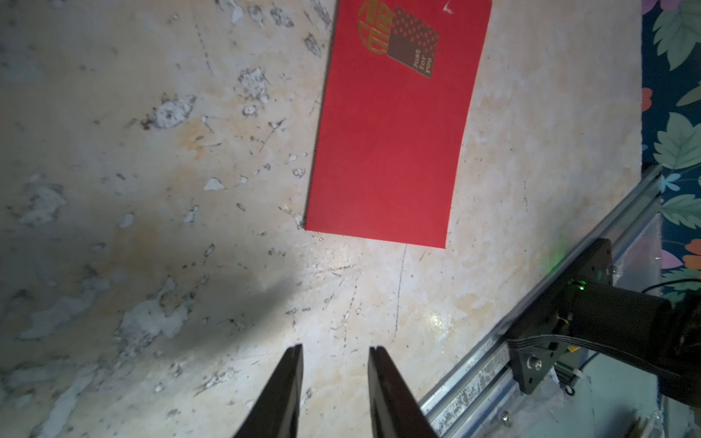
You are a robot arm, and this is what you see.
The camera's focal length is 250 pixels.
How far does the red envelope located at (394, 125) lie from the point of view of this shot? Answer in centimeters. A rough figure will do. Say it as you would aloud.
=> Fifteen centimetres
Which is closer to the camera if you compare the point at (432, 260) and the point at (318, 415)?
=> The point at (318, 415)
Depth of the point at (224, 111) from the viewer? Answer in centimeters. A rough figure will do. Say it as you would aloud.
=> Eleven centimetres
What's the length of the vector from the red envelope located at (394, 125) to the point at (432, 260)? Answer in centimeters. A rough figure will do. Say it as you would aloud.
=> Nine centimetres
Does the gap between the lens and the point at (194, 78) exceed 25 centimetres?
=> No
